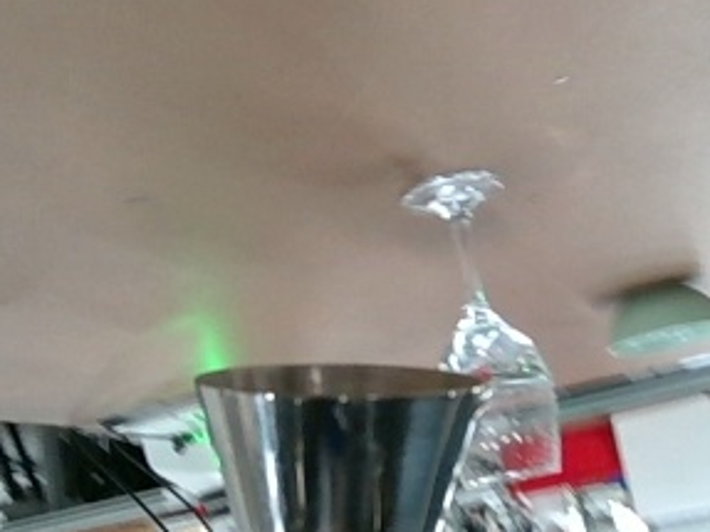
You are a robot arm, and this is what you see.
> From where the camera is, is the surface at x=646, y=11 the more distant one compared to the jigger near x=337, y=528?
yes
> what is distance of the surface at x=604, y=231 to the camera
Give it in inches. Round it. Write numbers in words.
thirty-two inches
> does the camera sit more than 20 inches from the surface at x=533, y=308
yes
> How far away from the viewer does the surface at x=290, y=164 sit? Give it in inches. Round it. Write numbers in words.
twenty-two inches
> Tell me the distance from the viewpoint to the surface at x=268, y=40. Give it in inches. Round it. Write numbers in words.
seventeen inches
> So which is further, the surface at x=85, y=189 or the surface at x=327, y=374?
the surface at x=85, y=189
